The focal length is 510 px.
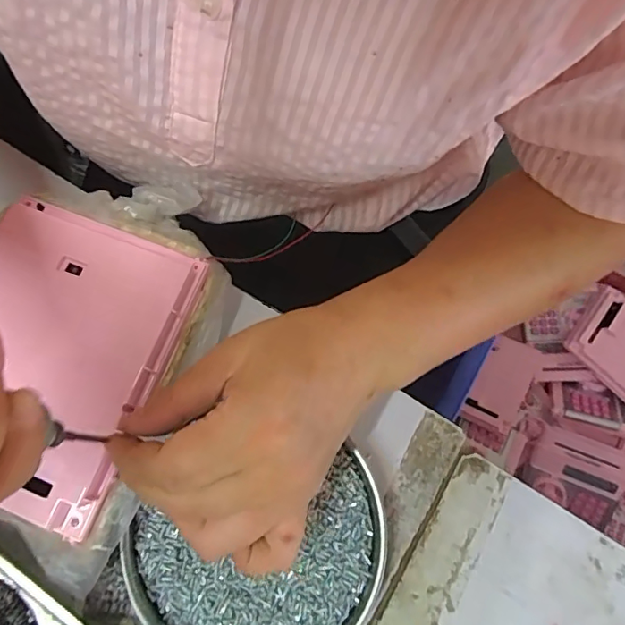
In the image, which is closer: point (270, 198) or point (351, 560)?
point (351, 560)

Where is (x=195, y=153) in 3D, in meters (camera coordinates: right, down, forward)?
(-0.068, -0.092, 0.284)

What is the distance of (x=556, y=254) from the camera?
0.954 ft

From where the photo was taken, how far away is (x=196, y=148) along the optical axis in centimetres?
27.9

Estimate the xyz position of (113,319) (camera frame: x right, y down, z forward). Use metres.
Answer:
(-0.111, 0.003, 0.273)

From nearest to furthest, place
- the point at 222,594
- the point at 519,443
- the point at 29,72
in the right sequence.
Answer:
the point at 29,72 → the point at 222,594 → the point at 519,443

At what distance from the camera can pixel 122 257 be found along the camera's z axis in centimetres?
28.6

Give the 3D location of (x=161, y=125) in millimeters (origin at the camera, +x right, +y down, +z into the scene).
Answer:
(-82, -102, 263)

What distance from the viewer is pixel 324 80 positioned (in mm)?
236

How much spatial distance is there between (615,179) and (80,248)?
0.30 m

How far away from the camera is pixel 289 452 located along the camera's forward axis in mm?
205

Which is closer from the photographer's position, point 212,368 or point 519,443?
point 212,368

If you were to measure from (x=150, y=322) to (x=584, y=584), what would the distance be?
0.883 feet

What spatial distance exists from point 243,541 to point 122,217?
0.664 ft

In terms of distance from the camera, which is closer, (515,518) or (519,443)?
(515,518)

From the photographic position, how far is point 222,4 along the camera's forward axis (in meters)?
0.21

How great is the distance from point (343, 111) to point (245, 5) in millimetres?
65

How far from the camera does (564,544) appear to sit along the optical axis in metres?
0.31

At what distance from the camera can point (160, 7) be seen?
8.54 inches

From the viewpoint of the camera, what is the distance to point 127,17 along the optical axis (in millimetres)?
211

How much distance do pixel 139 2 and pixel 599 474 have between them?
893 mm

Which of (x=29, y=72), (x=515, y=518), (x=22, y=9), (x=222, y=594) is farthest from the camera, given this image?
(x=515, y=518)

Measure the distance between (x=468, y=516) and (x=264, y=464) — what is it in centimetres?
15.6
